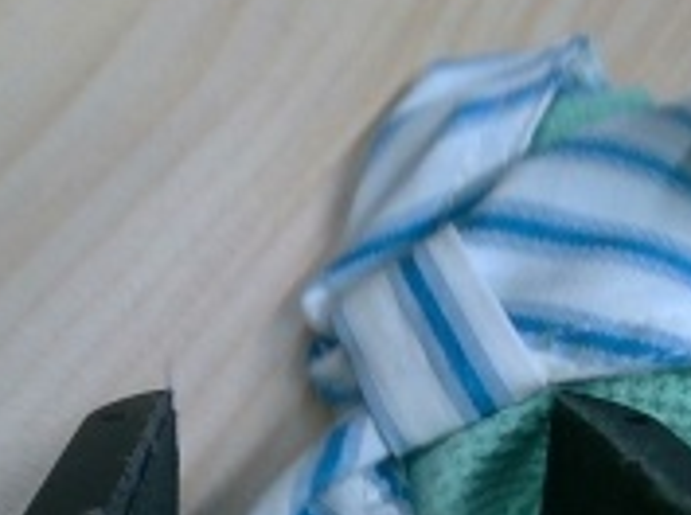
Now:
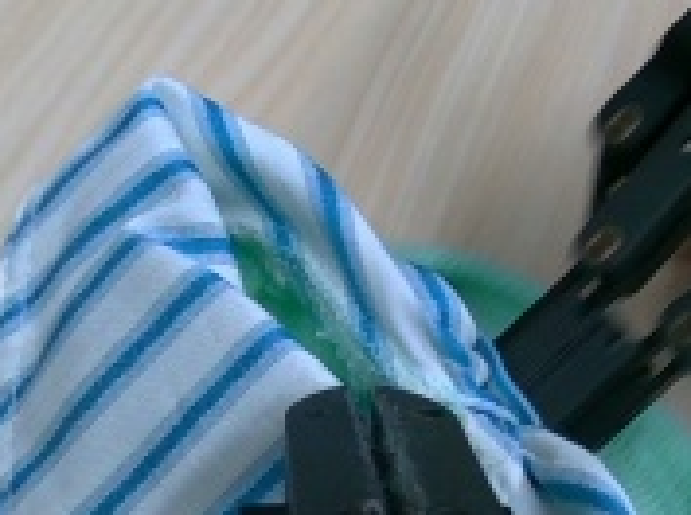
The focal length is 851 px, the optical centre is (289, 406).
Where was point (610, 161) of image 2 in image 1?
out of view
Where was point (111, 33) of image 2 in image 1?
out of view
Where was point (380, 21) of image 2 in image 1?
out of view
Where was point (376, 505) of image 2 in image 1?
on the gripper
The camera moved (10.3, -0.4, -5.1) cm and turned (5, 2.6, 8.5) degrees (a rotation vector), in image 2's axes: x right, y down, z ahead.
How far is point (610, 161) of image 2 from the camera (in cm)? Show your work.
Match in image 1: out of view, so can't triangulate
Depth ≈ 15.4 cm
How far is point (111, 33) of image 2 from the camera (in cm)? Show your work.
Match in image 1: out of view, so can't triangulate
Depth ≈ 25.3 cm
